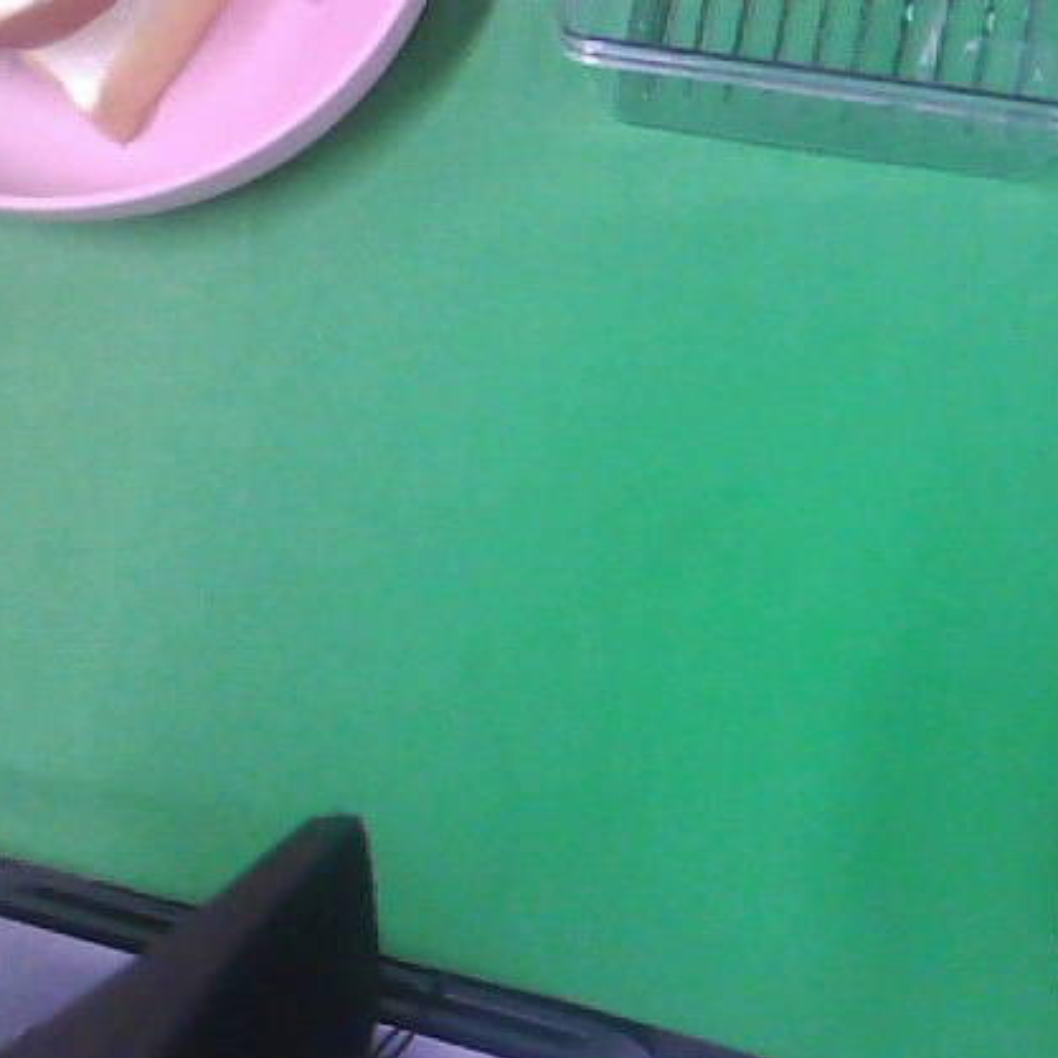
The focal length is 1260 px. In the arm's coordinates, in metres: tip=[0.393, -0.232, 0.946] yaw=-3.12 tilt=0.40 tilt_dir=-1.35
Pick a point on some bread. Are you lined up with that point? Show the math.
Bread: at (125, 57)
Where the gripper would land: (749, 705)
Error right in the image ≈ -0.166 m
Error up in the image ≈ 0.171 m
Image right, in the arm's axes = (cos(yaw), sin(yaw)) = (cos(-3.12), sin(-3.12)) = (-1.000, -0.022)
Image up, in the arm's axes = (-sin(yaw), cos(yaw)) = (0.022, -1.000)
Move = error right × image right + error up × image up = -0.166 × (-1.000, -0.022) + 0.171 × (0.022, -1.000) = (0.170, -0.167) m
Goal = tip + move = (0.393, -0.232) + (0.170, -0.167) = (0.563, -0.399) m
Distance to move = √(0.170² + (-0.167)²) = 0.238 m
Lined up (within 0.02 m)? 0.238 ≥ 0.02, so no
